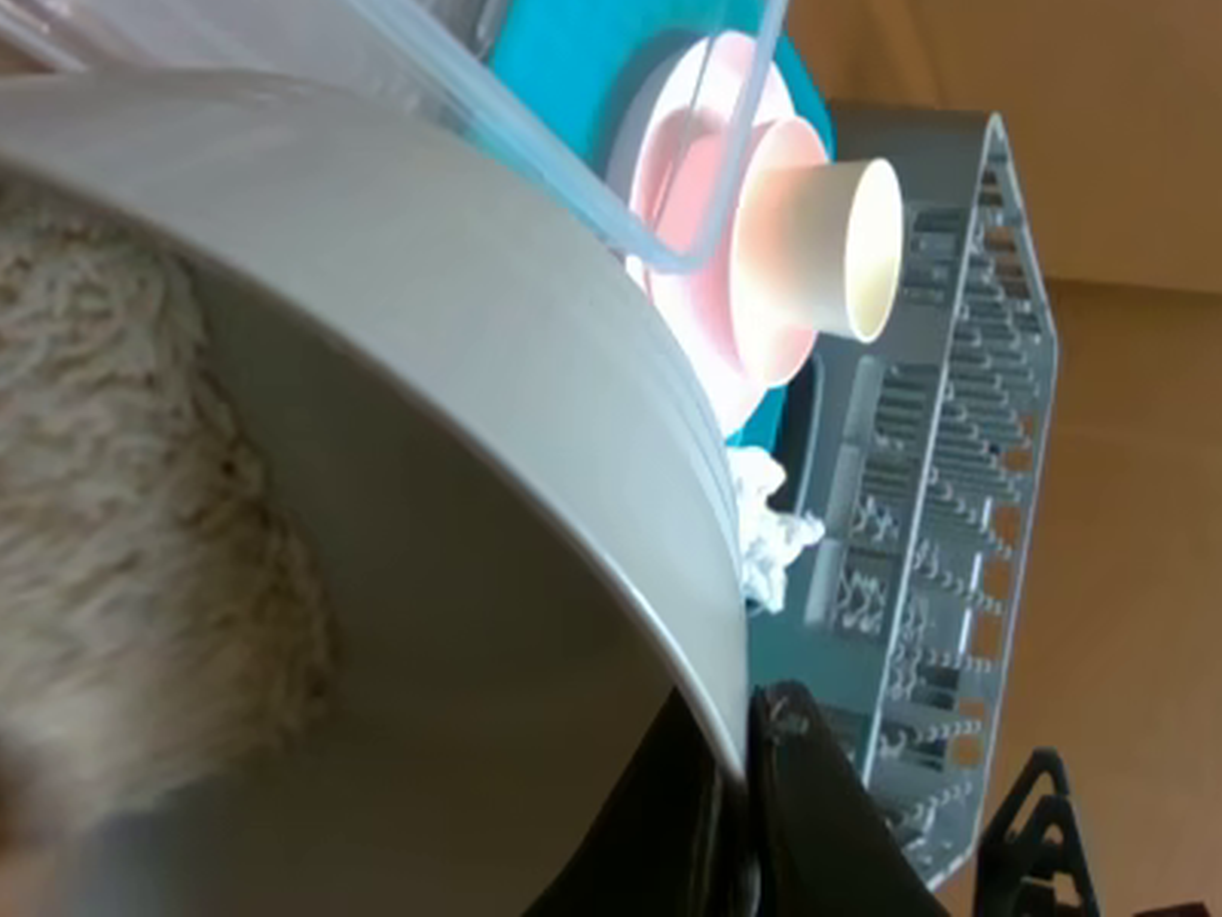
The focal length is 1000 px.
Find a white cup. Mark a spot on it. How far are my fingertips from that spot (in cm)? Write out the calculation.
Where the fingertips would meet: pixel (732, 721), depth ≈ 9.5 cm
White cup: pixel (817, 224), depth ≈ 39.3 cm
Forward = object depth - fingertip depth = 39.3 - 9.5 = 29.8 cm
Right of the fingertips ≈ 3.1 cm
Down from the fingertips ≈ -9.1 cm
Straight-line distance = √(forward² + right² + down²) = √(29.8² + 3.1² + (-9.1)²) = 31.3 cm
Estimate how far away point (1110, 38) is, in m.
0.733
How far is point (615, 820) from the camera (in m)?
0.065
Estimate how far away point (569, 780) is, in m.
0.130
